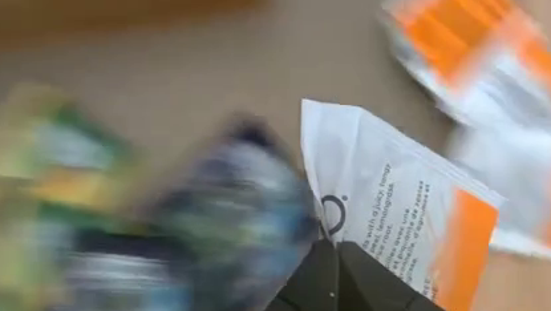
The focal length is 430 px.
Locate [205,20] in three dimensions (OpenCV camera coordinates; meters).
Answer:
(-0.039, -0.075, 0.249)

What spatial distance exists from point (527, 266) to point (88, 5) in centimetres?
26.2

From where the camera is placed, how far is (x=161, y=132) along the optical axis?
0.765 feet

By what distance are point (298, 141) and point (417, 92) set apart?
0.238 ft

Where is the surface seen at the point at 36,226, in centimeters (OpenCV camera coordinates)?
(-11.7, 3.5, 21.3)

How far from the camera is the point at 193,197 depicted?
211mm

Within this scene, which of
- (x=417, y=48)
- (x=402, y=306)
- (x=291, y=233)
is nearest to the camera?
(x=402, y=306)

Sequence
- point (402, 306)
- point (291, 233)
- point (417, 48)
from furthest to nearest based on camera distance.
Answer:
point (417, 48) > point (291, 233) > point (402, 306)

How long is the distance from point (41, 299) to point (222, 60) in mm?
151

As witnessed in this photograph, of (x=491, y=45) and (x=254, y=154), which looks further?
(x=491, y=45)

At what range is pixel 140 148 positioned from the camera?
23.0 cm

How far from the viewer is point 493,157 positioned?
21.8 centimetres

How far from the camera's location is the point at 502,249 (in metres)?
0.21

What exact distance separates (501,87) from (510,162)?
0.04m

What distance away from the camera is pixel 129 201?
0.731 feet

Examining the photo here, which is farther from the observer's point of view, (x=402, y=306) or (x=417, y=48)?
(x=417, y=48)

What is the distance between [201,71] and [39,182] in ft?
0.33

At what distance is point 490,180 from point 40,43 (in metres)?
0.25

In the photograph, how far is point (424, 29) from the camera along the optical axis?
23.8cm

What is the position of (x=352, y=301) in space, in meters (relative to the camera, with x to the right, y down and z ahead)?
(0.014, 0.027, 0.078)

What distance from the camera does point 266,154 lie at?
0.21m

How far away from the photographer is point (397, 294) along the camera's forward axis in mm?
73

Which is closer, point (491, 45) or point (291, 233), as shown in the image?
point (291, 233)
